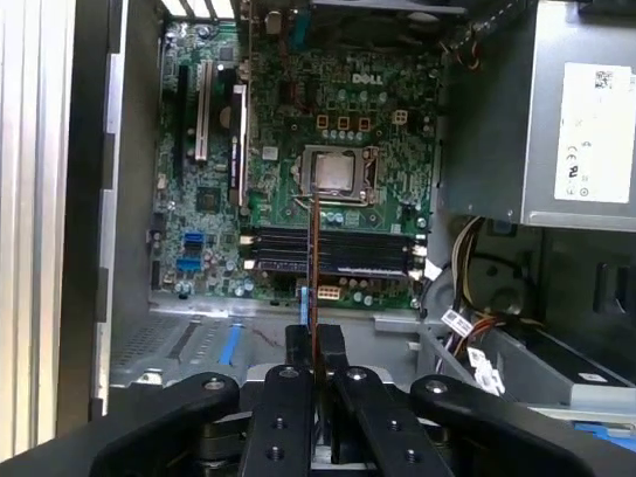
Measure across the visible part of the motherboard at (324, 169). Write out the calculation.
Physical size ≈ 24.3 cm
Endpoints: (157, 156), (431, 178)
Apparent size = √((431 − 157)² + (178 − 156)²) = 275 px
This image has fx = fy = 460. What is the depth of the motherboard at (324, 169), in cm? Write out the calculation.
Depth = focal length × physical size ÷ apparent size = 460 × 24.3 ÷ 275 = 40.6 cm
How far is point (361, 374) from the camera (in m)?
0.121
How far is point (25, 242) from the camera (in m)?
0.430
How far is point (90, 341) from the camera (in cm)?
26.2
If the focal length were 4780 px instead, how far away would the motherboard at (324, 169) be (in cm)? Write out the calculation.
Depth = focal length × physical size ÷ apparent size = 4780 × 24.3 ÷ 275 = 422.4 cm
